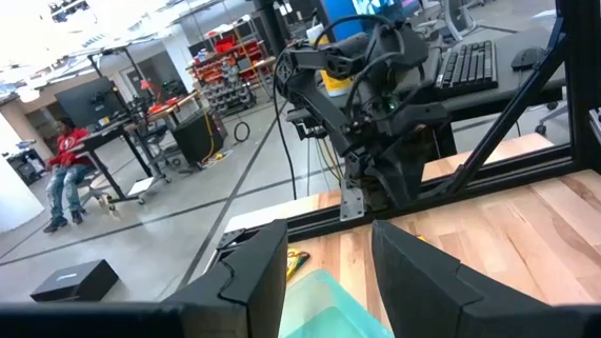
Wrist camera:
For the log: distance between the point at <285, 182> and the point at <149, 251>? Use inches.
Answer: 51
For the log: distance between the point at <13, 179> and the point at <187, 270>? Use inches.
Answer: 152
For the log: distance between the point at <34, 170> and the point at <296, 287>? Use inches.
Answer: 244
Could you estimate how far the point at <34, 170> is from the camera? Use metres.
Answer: 5.17
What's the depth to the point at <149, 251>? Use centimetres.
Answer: 287
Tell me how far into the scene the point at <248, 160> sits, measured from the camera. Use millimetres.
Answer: 3929
